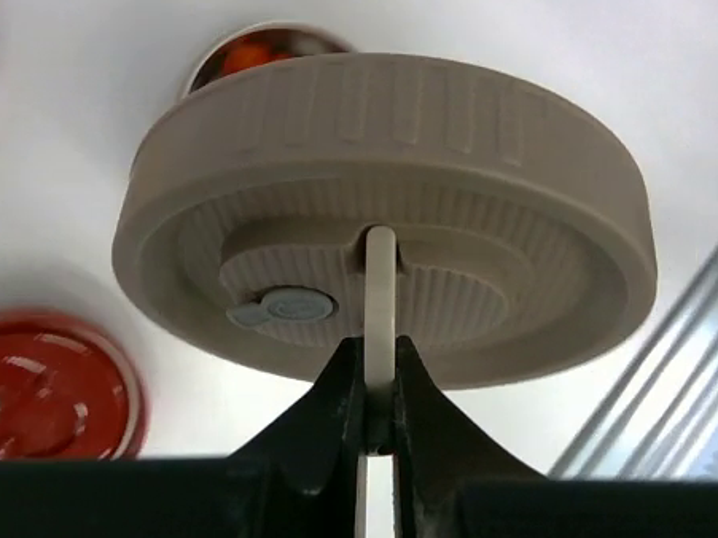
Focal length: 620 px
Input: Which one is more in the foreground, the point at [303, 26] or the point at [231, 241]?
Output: point at [231, 241]
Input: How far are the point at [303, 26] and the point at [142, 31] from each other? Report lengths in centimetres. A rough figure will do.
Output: 9
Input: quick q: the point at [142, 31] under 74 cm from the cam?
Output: yep
